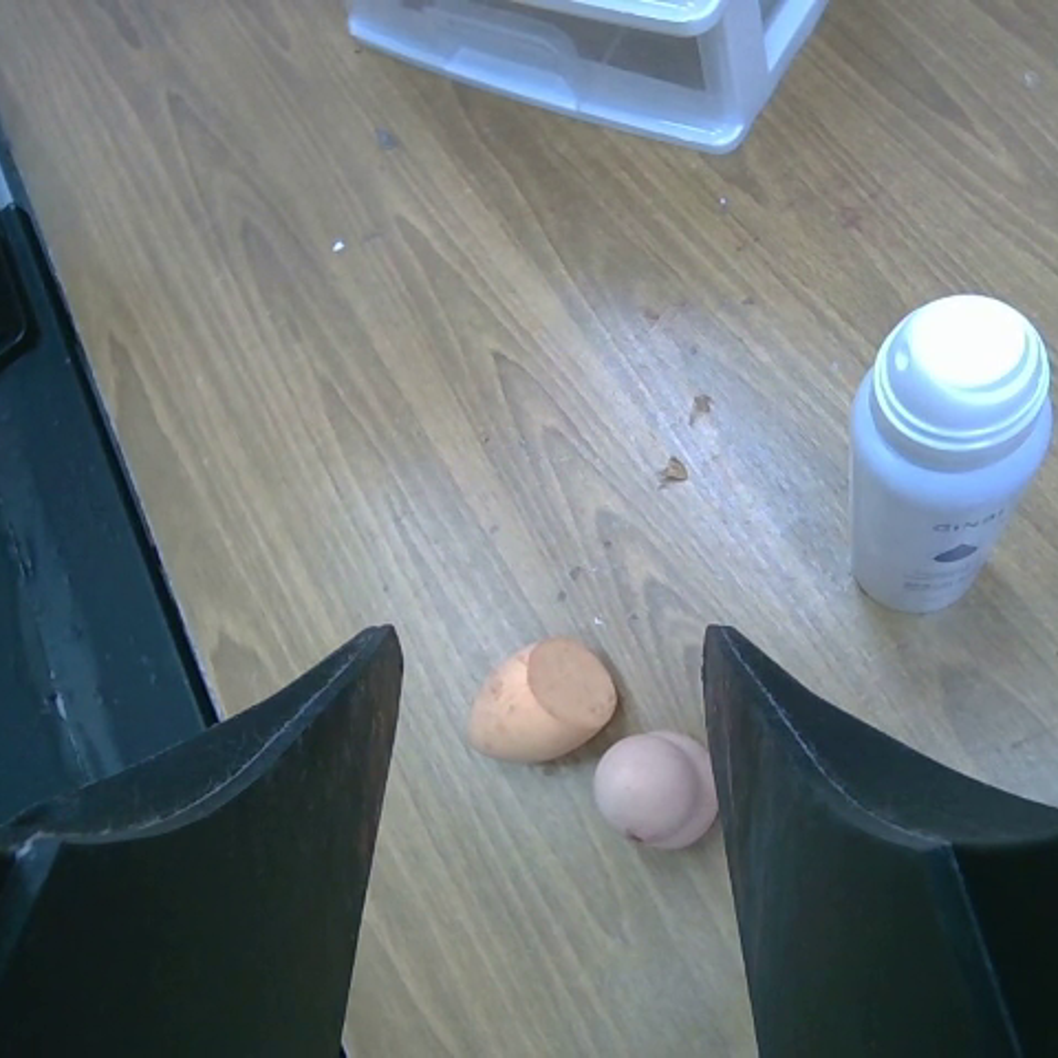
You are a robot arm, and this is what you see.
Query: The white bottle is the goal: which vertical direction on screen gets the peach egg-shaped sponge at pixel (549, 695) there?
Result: Up.
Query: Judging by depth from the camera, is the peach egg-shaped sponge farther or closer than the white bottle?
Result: Farther.
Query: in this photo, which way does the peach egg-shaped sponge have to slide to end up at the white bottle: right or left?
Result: Right.
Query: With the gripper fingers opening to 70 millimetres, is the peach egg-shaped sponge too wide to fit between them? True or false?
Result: False.
